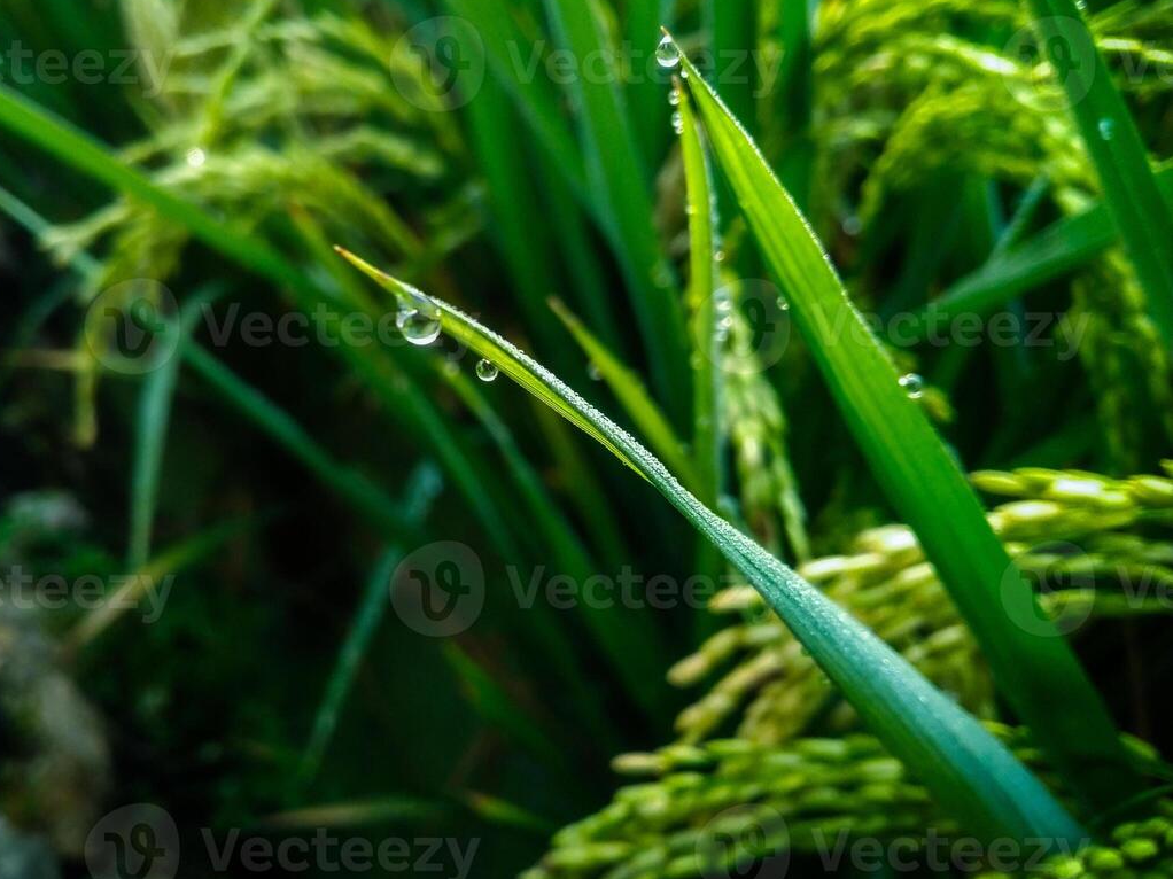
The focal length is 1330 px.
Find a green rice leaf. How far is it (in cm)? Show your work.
Pixel: (922, 475)
Opposite edges: (693, 74), (1113, 793)
Span in the image = sqrt((1113 - 693)^2 + (793 - 74)^2) = 833 px
Real span: about 12.7 cm
Distance = focal length * real span / span in the image = 1330 * 12.7 / 833 = 20.3 cm
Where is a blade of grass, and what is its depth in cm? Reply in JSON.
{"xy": [87, 163], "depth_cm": 29.0}
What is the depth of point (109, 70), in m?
0.430
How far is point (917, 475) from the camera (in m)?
0.203
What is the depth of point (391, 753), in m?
0.407
